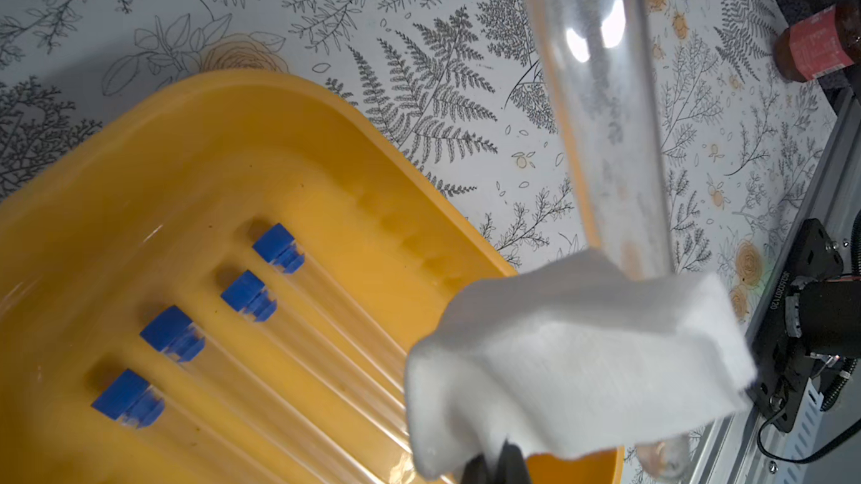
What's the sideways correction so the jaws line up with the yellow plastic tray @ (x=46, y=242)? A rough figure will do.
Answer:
My estimate is 13 cm to the left.
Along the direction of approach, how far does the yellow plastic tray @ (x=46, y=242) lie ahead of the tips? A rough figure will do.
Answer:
Approx. 5 cm.
